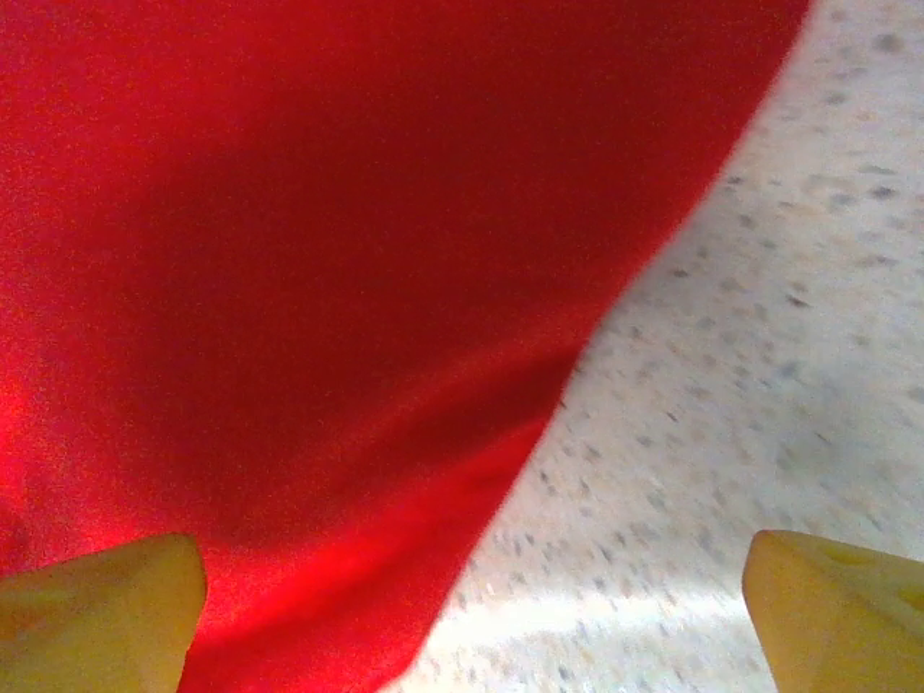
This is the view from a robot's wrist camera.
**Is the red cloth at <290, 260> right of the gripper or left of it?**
I'd say left.

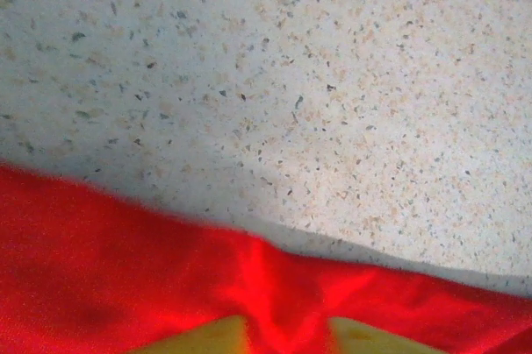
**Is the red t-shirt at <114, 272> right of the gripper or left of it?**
I'd say left.

